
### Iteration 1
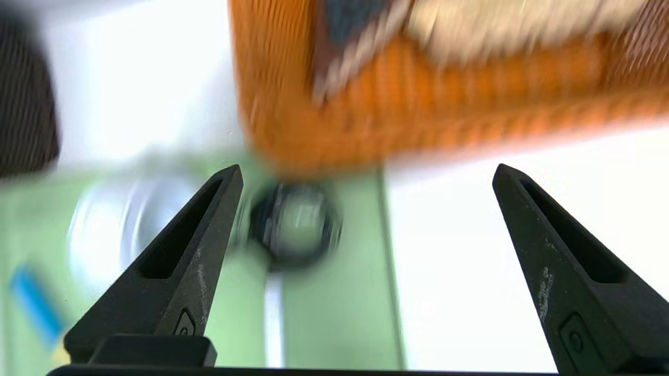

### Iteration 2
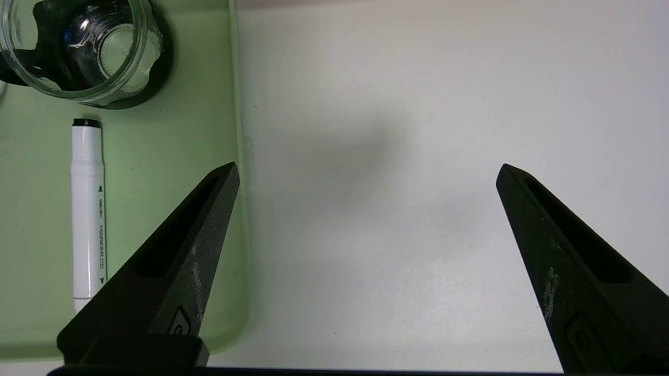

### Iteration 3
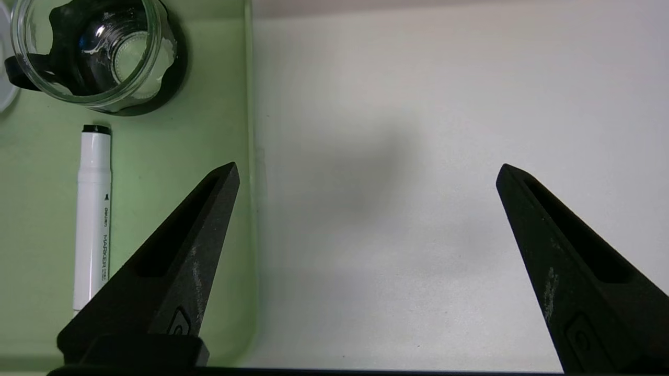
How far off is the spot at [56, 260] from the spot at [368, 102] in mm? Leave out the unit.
231

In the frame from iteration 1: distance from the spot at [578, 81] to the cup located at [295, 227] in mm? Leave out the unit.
265

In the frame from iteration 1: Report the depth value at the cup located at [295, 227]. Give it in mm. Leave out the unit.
300

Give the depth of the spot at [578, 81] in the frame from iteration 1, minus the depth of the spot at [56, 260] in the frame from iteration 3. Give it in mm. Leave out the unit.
52

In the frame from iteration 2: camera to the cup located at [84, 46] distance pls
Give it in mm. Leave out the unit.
208

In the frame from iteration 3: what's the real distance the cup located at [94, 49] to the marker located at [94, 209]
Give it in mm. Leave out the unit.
97

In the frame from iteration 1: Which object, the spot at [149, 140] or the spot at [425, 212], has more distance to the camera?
spot at [149, 140]

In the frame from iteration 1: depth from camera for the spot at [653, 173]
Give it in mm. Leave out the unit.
264

